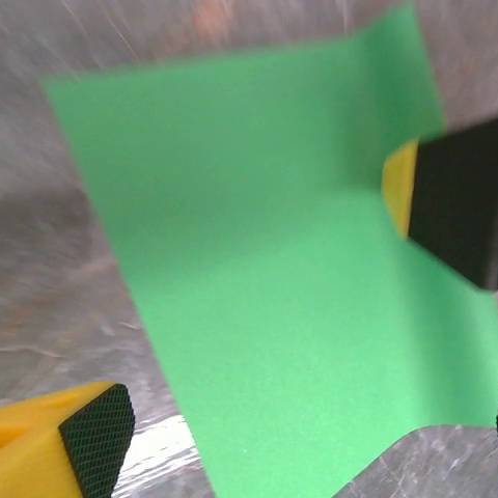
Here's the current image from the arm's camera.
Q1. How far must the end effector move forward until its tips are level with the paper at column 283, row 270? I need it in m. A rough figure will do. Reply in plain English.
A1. The paper: 0.08 m.

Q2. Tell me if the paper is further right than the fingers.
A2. No.

